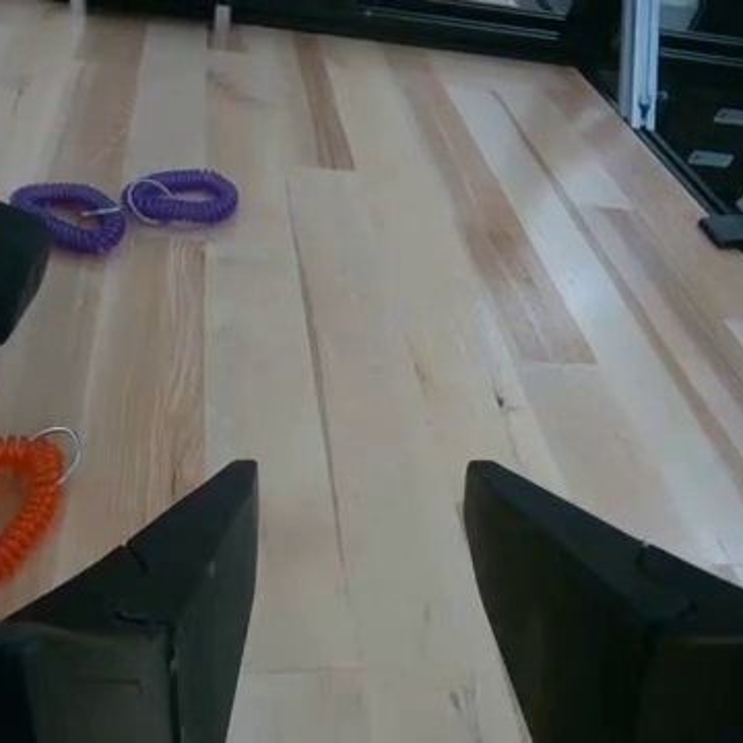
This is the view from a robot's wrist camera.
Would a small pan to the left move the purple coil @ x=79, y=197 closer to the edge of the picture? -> no
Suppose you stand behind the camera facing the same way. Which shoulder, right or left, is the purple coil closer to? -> left
